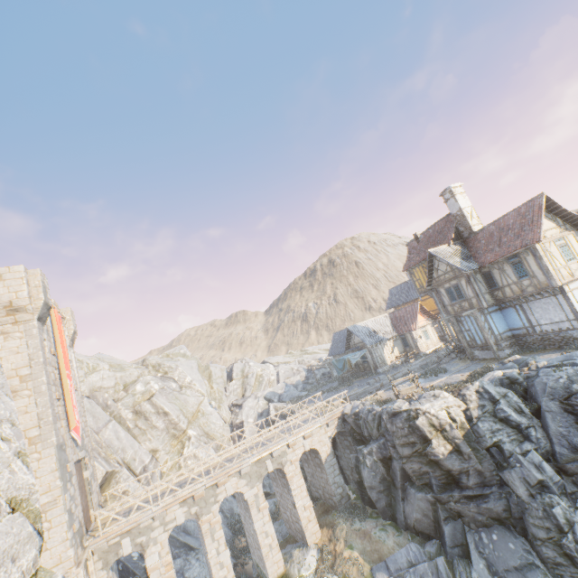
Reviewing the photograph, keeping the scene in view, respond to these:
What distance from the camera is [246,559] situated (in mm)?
22406

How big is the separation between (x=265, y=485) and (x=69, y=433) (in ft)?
68.6

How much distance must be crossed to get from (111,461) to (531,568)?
28425mm

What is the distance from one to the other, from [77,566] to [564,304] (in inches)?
1195

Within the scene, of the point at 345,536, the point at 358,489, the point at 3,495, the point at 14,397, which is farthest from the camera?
the point at 358,489

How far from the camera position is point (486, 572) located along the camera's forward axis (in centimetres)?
1380

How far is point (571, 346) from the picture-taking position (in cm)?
1841

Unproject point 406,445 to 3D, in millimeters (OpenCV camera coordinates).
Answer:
(7130, 9480, 17484)

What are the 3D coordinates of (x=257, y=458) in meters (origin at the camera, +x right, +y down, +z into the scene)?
(-2.11, 11.49, 19.61)

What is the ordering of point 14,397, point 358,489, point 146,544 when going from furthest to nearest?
point 358,489
point 146,544
point 14,397

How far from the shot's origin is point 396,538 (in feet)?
56.7

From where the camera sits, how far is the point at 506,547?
45.1ft

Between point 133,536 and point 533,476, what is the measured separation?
20773mm

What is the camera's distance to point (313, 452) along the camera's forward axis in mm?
22625

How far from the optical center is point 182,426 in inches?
1282

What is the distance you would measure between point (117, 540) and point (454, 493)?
18.4 metres

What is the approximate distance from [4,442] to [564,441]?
22.7 metres

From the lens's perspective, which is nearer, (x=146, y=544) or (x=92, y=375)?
(x=146, y=544)

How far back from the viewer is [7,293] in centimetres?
1488

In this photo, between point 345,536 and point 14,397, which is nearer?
point 14,397

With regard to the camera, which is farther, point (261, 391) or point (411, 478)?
point (261, 391)

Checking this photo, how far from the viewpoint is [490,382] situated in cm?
1750

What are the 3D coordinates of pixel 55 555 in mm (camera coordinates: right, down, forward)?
(-10363, 11846, 12828)
